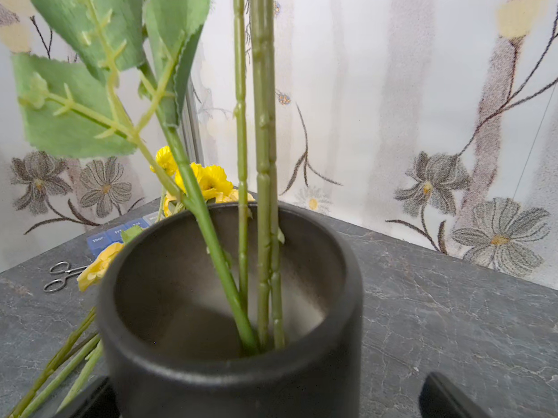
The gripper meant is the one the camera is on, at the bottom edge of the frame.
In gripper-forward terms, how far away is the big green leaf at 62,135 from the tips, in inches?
I'd say 2 in.
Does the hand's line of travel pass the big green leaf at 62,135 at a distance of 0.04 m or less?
No.
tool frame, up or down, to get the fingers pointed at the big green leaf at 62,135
It's up.
